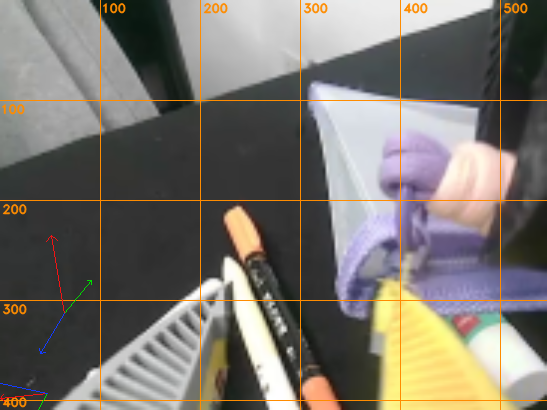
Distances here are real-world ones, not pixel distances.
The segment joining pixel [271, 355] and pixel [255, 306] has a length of 2.8cm.
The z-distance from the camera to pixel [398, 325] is 12.0cm.
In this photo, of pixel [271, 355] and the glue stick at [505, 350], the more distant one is pixel [271, 355].
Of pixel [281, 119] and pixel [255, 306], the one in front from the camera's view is pixel [255, 306].
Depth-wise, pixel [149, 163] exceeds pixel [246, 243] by 11.1cm.
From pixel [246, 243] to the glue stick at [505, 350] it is 12.6cm.
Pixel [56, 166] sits 36.9cm from the camera.
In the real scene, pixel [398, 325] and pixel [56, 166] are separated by 31.7cm, point to point.
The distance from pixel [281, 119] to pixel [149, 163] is 10.2cm.
